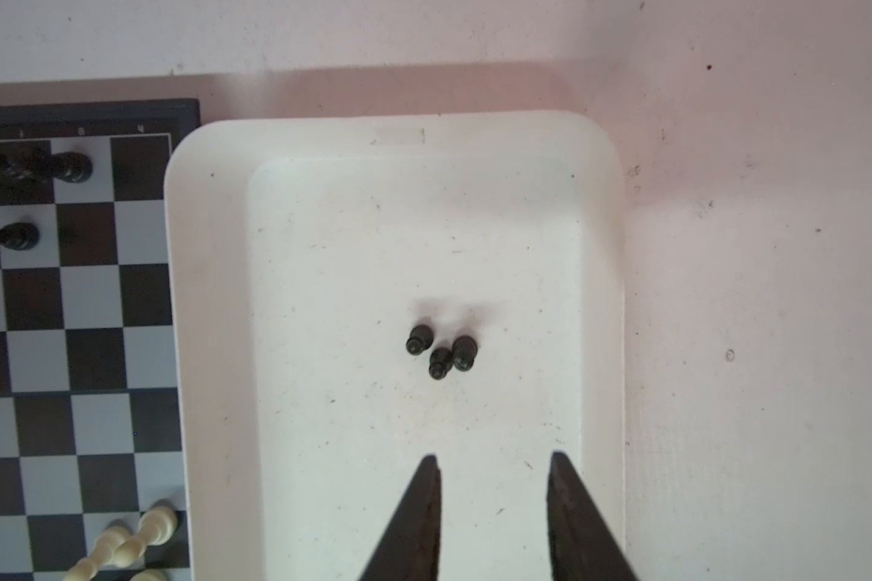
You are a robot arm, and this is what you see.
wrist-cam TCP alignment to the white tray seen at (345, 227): Left 6.9 cm and up 0.1 cm.
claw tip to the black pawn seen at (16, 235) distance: 23.2 cm.
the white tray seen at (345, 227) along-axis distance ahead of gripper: 12.5 cm.
